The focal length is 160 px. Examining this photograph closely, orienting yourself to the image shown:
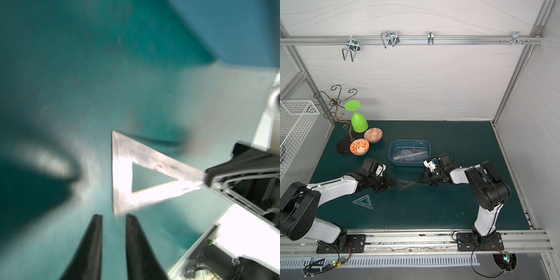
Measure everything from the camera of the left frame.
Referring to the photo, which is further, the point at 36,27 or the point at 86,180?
the point at 86,180

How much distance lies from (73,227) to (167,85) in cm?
12.7

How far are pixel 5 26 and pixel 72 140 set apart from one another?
0.180ft

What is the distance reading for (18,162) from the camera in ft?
0.223

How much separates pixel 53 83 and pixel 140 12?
69 mm

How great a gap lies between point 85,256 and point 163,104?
11.7cm

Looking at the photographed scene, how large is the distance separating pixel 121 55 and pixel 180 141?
0.120m

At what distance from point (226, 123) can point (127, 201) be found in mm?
241

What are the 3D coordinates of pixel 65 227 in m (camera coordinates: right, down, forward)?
(-0.051, 0.055, 0.100)

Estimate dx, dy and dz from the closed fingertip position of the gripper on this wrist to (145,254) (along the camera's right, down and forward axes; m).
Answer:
(0.017, -0.004, -0.029)

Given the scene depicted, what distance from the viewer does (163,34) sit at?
4.57 inches

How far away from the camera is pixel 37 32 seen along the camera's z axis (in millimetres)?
60

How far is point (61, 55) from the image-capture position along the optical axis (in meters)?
0.070

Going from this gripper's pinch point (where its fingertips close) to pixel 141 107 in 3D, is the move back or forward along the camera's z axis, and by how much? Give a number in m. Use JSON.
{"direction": "forward", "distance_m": 0.027}

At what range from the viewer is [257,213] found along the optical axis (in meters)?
0.190

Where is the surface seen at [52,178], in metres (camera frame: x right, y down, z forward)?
(-0.050, 0.021, 0.084)

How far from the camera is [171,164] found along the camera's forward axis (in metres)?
0.187

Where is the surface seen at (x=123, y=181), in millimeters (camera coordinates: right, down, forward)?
(-15, 32, 132)

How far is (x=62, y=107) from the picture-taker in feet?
0.253

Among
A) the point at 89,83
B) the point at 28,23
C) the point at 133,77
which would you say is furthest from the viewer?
the point at 133,77

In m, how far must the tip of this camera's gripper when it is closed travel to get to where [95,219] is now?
0.014

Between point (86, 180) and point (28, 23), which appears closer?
point (28, 23)

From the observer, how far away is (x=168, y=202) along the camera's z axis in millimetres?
217

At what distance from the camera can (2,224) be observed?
0.070m

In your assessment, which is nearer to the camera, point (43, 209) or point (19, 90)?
point (19, 90)

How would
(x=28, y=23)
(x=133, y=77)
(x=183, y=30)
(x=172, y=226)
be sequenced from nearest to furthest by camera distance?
(x=28, y=23)
(x=133, y=77)
(x=183, y=30)
(x=172, y=226)

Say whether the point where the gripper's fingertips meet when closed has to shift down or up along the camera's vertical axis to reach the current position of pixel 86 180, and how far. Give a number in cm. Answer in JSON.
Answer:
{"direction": "up", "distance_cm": 2.3}
